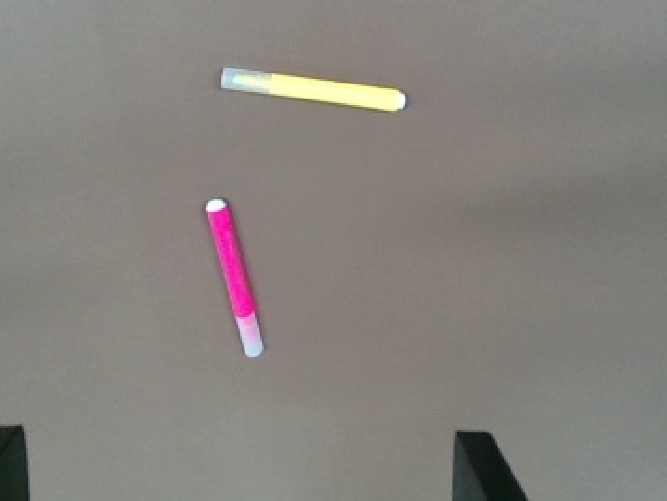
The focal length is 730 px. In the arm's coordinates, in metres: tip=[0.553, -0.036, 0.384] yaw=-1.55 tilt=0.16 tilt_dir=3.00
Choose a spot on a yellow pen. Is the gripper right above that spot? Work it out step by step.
Yellow pen: at (237, 79)
Spot straight below the gripper: (289, 125)
Error right in the image ≈ -0.037 m
Error up in the image ≈ 0.035 m
Image right, in the arm's axes = (cos(yaw), sin(yaw)) = (cos(-1.55), sin(-1.55)) = (0.021, -1.000)
Image up, in the arm's axes = (-sin(yaw), cos(yaw)) = (1.000, 0.021)
Move = error right · image right + error up · image up = -0.037 · (0.021, -1.000) + 0.035 · (1.000, 0.021) = (0.034, 0.038) m
New position = tip + move = (0.553, -0.036) + (0.034, 0.038) = (0.587, 0.002) m
Length of the move = √(0.034² + 0.038²) = 0.051 m
Lined up (within 0.02 m)? 0.051 ≥ 0.02, so no
